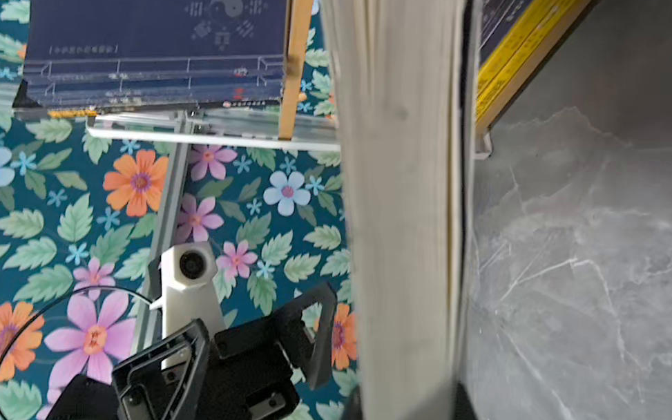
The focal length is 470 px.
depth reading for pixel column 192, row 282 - 15.3 inches
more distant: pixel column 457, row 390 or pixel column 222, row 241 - pixel column 222, row 241
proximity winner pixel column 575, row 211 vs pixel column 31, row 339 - pixel column 575, row 211
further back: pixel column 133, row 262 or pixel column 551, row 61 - pixel column 133, row 262
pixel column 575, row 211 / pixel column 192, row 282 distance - 11.5 inches
